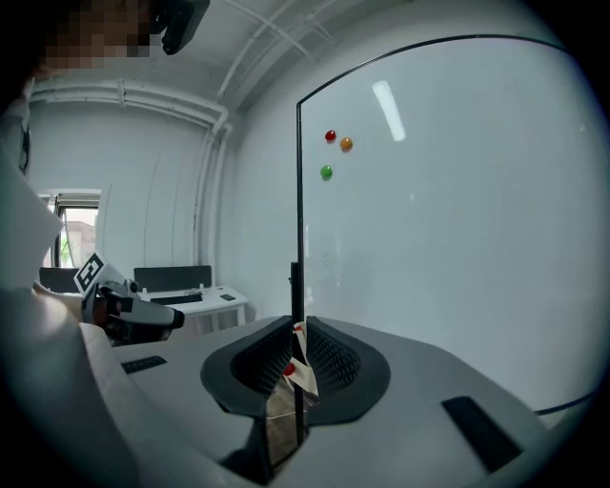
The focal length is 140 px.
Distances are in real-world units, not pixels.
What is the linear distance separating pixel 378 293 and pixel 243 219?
1.446 metres

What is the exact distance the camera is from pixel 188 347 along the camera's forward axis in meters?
0.039

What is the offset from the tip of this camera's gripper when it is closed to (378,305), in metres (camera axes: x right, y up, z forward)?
(0.149, -0.059, 0.134)

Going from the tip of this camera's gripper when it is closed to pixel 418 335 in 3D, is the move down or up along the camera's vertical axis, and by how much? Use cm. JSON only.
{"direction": "down", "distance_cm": 10.3}

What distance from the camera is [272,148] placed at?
1139 millimetres

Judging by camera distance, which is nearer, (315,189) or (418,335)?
(418,335)

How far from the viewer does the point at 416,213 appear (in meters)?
0.198

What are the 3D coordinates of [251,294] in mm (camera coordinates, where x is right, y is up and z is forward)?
(-499, -474, 1301)

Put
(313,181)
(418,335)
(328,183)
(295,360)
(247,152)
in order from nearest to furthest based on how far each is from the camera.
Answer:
(418,335) → (295,360) → (328,183) → (313,181) → (247,152)

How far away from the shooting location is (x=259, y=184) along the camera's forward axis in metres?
1.235

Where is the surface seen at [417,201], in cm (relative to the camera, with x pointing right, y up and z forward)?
(18.9, 7.3, 19.4)

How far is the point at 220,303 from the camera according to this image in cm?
102.0

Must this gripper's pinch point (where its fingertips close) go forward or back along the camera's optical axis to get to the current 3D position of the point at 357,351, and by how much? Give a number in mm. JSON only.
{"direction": "back", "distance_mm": 47}

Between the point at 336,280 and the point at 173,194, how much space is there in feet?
5.937

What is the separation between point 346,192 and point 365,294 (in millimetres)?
213

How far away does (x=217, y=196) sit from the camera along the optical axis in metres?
1.517

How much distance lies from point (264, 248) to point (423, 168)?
3.622ft

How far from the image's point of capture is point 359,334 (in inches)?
2.95

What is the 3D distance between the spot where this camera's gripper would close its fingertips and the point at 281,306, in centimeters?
98.6

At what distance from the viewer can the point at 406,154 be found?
19.8cm

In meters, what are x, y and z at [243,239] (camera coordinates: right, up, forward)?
(-0.606, 0.062, 1.401)

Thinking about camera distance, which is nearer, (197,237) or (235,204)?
(197,237)

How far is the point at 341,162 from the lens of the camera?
0.965 feet

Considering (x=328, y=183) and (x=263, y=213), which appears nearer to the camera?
(x=328, y=183)

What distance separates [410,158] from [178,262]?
185.1 cm

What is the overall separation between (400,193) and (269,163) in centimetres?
122.6

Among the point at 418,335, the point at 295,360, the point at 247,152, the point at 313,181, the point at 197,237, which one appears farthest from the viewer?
the point at 247,152
